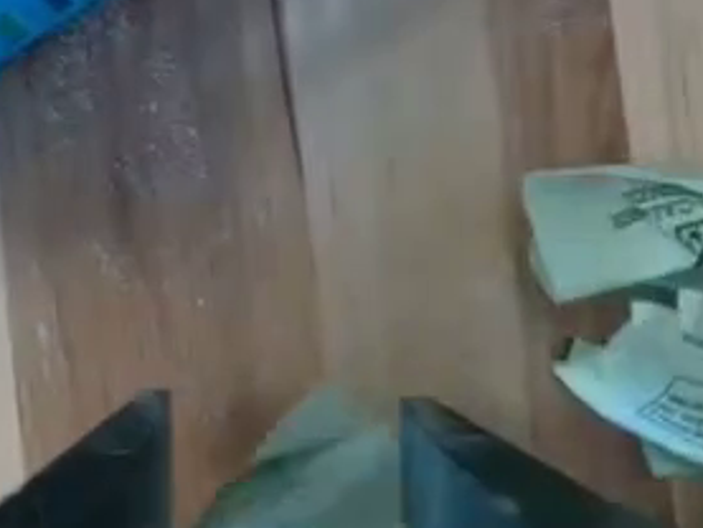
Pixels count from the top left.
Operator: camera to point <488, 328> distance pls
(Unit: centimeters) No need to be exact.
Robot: Roughly 11 centimeters from the viewpoint.
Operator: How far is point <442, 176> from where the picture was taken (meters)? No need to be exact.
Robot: 0.11 meters, roughly.
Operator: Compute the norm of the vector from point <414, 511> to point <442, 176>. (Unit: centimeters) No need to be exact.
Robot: approx 4 centimeters
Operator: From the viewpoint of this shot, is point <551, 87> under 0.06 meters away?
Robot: no
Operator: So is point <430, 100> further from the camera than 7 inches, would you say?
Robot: no
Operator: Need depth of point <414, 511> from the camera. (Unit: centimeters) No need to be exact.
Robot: Depth: 10 centimeters.
